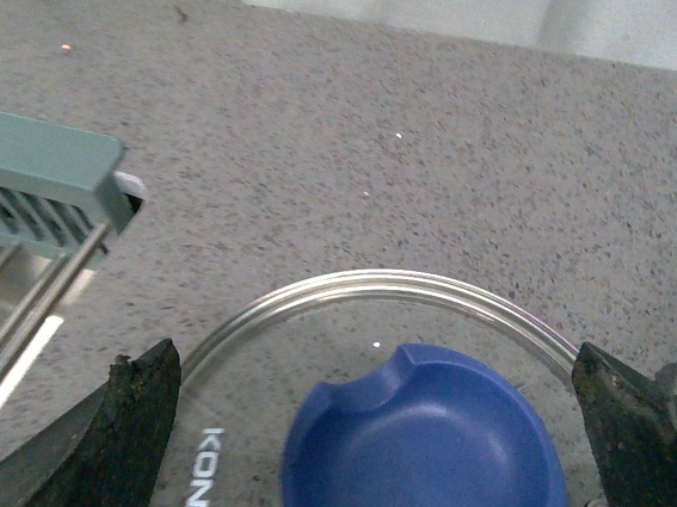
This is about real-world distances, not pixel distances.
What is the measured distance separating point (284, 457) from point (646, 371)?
0.142m

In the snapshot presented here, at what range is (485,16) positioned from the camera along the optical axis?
0.303m

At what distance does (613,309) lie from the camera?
0.188m

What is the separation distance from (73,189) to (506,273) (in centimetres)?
20.5

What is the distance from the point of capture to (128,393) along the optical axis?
0.078 metres

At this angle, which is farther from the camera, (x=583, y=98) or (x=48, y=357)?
(x=583, y=98)

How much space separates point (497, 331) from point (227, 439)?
0.105 metres

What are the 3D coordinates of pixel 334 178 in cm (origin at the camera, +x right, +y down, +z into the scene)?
(-0.2, -3.6, 23.3)

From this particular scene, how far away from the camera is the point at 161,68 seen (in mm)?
293

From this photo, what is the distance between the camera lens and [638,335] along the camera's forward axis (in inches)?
7.12

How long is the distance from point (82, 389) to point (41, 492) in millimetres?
122

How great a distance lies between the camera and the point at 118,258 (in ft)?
0.666

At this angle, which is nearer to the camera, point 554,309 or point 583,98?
point 554,309

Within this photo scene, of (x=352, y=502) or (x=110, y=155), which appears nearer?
(x=352, y=502)

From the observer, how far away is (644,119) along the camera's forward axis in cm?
26.4

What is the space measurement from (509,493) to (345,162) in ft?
0.568

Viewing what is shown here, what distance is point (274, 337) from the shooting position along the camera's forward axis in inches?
6.96

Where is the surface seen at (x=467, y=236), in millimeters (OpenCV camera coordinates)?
(56, -7, 210)

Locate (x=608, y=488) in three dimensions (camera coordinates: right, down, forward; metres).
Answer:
(0.051, 0.045, 0.089)

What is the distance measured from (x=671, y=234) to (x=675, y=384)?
0.248ft

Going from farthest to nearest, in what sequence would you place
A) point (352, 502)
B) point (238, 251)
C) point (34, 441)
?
point (238, 251) → point (352, 502) → point (34, 441)

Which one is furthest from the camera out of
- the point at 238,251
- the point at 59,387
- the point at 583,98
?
the point at 583,98

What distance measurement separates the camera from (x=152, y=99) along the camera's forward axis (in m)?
0.273
